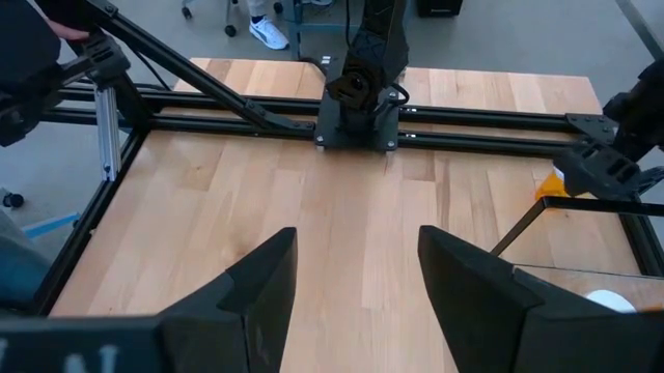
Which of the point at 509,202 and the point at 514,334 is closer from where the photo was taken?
the point at 514,334

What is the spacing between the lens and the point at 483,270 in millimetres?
74

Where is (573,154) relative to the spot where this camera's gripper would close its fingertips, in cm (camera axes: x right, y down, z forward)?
(19.8, -4.2, 17.4)

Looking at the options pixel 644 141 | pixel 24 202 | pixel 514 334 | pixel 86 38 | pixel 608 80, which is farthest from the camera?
pixel 608 80

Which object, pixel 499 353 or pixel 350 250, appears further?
pixel 350 250

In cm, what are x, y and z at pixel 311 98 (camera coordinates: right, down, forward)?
(-3.0, -14.7, 58.9)

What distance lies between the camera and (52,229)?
129.8cm

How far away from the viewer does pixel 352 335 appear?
14.94 inches

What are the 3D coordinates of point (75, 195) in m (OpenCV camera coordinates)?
(-1.095, 0.056, 1.430)

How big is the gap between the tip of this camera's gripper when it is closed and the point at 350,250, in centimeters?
33.4

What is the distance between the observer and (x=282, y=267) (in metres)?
0.080

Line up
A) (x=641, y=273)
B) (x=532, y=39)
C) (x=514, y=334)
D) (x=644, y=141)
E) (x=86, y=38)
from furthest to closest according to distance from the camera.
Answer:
(x=532, y=39)
(x=86, y=38)
(x=641, y=273)
(x=644, y=141)
(x=514, y=334)

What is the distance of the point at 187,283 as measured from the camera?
0.420 metres

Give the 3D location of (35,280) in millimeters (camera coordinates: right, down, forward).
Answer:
(-385, 129, 434)

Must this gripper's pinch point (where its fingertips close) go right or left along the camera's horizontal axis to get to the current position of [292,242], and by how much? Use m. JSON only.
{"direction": "left", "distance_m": 0.020}

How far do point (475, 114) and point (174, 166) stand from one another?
0.483 metres

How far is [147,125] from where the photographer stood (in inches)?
22.10

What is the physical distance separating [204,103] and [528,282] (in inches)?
23.08

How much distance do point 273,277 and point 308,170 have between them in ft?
1.436

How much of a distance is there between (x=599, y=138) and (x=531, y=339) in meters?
0.570

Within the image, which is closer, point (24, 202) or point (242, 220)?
point (242, 220)

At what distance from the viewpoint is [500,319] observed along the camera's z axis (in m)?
0.067

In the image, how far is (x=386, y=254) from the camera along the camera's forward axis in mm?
430

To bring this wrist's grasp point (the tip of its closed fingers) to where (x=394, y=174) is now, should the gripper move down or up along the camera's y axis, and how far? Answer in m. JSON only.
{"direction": "up", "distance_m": 0.030}

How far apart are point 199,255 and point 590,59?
2422mm

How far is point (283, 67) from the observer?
64.0 centimetres

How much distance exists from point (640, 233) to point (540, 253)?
0.126m
